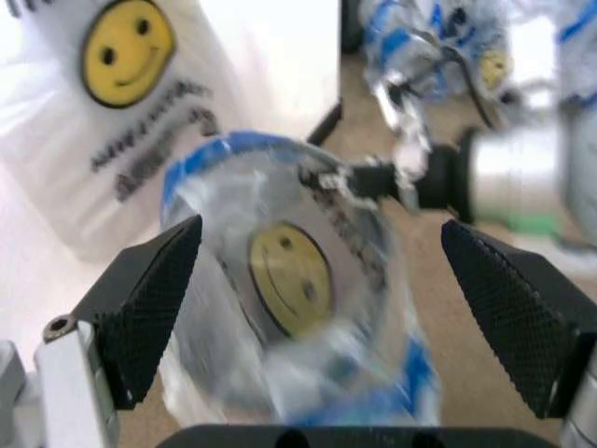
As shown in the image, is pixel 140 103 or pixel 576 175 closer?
pixel 576 175

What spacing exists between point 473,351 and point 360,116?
0.52 m

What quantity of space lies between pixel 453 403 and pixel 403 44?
646mm

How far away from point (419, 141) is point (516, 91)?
24.54 inches

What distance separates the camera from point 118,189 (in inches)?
16.85

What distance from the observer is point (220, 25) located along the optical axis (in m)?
0.50

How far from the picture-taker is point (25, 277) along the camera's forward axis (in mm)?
396

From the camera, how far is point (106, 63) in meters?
0.36

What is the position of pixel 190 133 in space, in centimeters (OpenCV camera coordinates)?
(-17.4, -11.3, 49.3)

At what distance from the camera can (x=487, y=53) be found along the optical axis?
28.57 inches

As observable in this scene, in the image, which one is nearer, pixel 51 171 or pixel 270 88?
pixel 51 171

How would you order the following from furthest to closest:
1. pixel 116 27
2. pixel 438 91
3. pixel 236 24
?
pixel 438 91 > pixel 236 24 > pixel 116 27

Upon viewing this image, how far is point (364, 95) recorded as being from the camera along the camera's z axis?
0.88 m

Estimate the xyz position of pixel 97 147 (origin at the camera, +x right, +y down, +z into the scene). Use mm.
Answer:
(-254, -75, 382)

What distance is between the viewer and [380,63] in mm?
841

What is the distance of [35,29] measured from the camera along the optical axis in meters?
0.30

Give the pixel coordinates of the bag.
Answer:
(289, 279)

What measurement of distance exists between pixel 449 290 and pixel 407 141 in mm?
415
